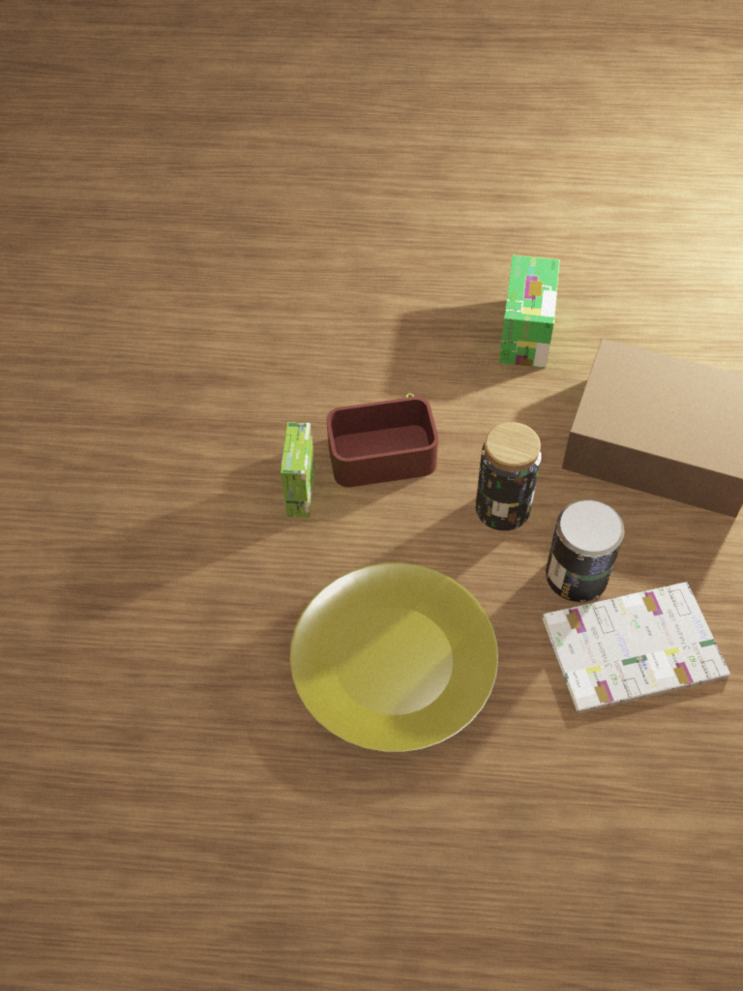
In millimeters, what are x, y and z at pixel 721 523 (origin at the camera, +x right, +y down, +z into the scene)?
(426, 34, 1299)

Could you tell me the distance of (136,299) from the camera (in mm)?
1530

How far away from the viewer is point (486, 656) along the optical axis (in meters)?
1.182

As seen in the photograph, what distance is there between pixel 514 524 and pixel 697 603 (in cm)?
22.8

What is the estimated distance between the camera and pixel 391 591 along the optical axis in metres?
1.240

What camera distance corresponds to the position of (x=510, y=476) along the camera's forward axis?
1199 millimetres

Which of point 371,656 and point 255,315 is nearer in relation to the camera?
point 371,656

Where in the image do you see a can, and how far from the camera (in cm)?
(583, 550), 115.2 cm

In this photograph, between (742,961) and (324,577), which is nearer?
(742,961)

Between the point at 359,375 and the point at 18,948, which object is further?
the point at 359,375

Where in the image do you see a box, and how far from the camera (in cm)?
[298, 469], 123.8 cm

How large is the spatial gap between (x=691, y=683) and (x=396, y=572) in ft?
1.149

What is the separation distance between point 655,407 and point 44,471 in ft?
2.520

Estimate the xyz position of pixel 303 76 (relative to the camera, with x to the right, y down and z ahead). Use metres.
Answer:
(-0.117, -0.716, 1.826)

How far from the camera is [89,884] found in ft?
3.501

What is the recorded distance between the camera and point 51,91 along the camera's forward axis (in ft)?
5.948

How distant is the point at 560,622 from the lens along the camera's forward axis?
1214 millimetres

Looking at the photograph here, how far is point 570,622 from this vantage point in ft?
3.982

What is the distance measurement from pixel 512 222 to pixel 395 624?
70.6cm
